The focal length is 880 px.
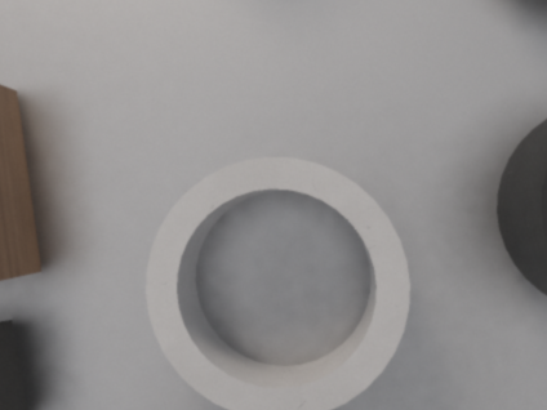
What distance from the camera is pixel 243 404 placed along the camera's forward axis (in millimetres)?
339

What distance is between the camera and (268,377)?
0.359 metres

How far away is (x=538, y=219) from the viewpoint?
0.306m

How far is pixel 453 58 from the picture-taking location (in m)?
0.382

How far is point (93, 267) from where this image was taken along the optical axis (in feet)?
1.286

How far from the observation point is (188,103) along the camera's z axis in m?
0.389

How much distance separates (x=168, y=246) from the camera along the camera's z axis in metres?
0.341

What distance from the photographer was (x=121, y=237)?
0.391 meters

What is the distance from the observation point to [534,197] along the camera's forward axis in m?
0.311
